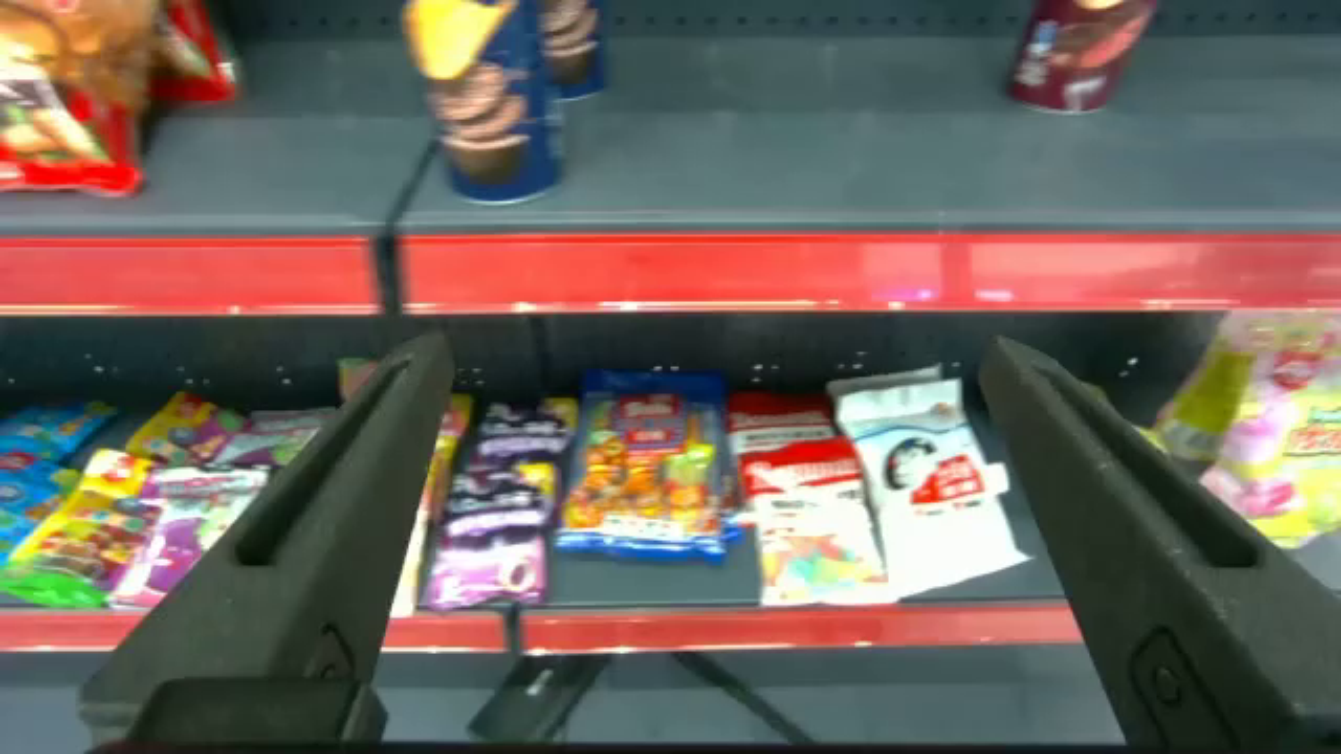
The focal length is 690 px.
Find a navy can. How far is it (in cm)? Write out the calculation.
Position in the image: (472, 34)
Edges: (431, 106), (549, 88)
Size in pixels = sqrt((549 - 431)^2 + (106 - 88)^2) = 119 px
Actual size ≈ 5.8 cm
Distance = focal length * actual size / size in pixels = 690 * 5.8 / 119 = 33.6 cm
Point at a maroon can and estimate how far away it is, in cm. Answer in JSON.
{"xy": [1063, 80], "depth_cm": 44.5}
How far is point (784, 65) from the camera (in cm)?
51.9
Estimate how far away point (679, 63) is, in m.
0.519
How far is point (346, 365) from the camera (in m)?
0.803
